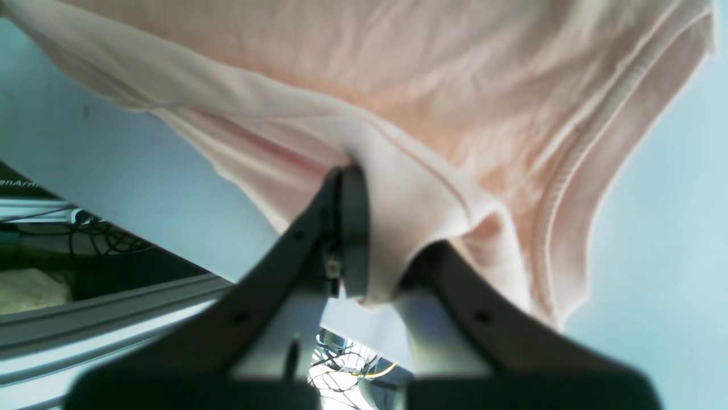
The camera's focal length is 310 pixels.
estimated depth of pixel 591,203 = 172 mm
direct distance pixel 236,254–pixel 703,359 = 304 mm
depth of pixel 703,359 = 158 mm
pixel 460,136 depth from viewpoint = 164 mm
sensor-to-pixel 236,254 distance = 260 mm
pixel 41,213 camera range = 881 mm
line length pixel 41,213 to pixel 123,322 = 958 mm
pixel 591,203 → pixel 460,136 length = 83 mm
